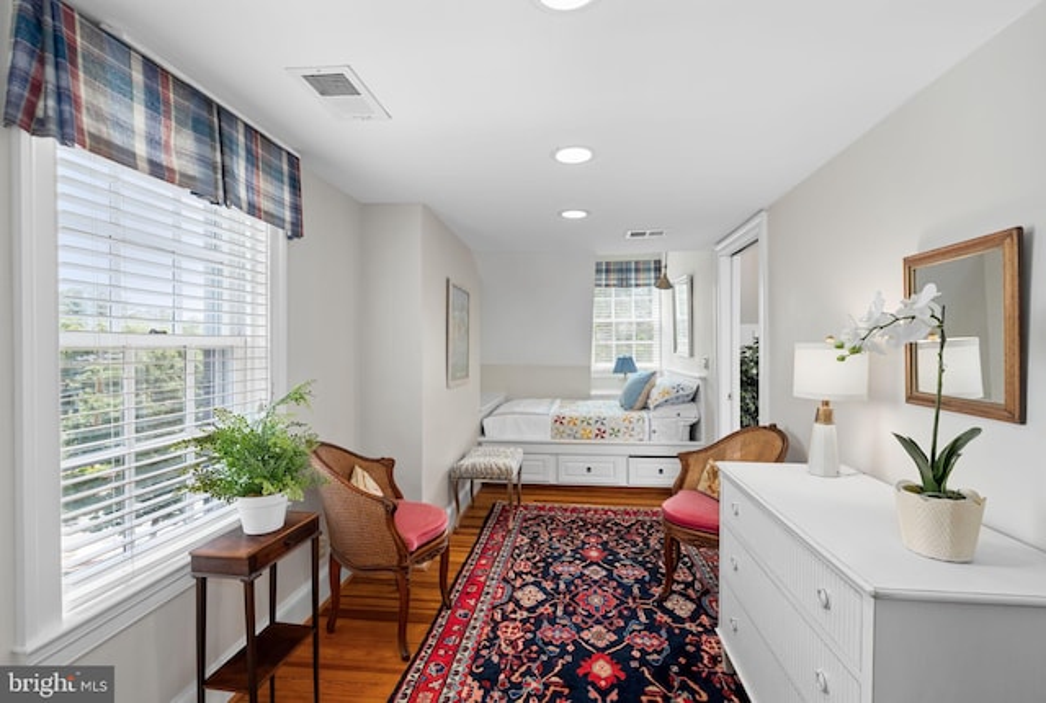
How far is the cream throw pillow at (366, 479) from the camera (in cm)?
251.2
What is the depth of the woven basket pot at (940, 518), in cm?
116.9
